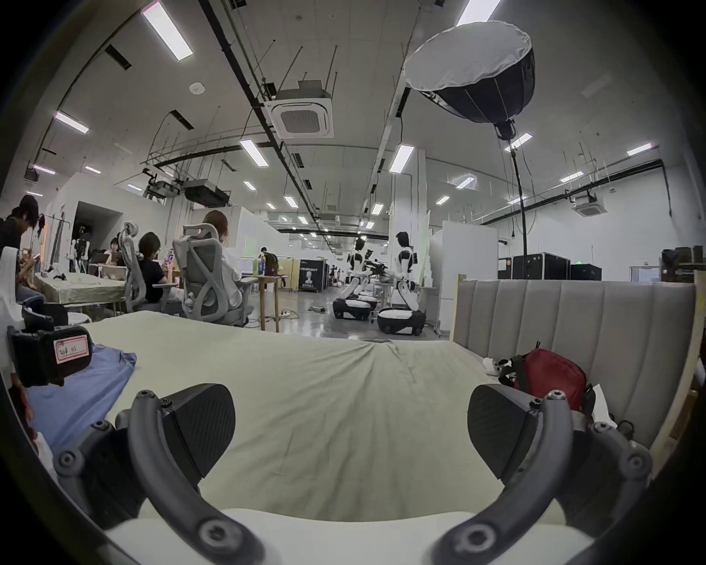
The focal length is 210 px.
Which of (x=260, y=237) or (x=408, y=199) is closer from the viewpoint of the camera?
(x=408, y=199)

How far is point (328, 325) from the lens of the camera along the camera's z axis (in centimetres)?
327.9

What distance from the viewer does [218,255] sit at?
3.813 ft

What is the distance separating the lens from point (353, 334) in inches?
114.09

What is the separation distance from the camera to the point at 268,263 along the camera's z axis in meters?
2.095

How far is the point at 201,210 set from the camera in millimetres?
6014

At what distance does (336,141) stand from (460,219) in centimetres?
497.2

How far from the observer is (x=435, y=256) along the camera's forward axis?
134.33 inches

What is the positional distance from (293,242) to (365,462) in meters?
8.095

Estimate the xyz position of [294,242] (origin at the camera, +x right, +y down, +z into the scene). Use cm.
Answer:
(-226.5, -155.2, 780.4)

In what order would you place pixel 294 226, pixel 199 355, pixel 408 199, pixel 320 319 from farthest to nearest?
pixel 294 226 → pixel 408 199 → pixel 320 319 → pixel 199 355

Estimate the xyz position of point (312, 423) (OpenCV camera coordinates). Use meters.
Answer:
(-0.088, 0.300, 0.374)

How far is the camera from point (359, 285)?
4.057 metres

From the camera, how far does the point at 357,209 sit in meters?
8.078

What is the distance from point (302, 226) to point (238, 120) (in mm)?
4747

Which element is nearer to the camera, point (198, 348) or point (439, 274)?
point (198, 348)

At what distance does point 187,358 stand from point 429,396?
2.577 ft

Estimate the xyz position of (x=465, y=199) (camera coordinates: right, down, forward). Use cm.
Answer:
(406.9, -300.8, 649.9)

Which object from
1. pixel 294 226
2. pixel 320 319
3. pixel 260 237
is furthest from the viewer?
pixel 294 226

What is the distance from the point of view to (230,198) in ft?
21.194

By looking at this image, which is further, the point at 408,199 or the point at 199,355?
the point at 408,199

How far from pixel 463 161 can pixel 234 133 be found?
705.8 centimetres

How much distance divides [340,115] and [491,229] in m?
4.457
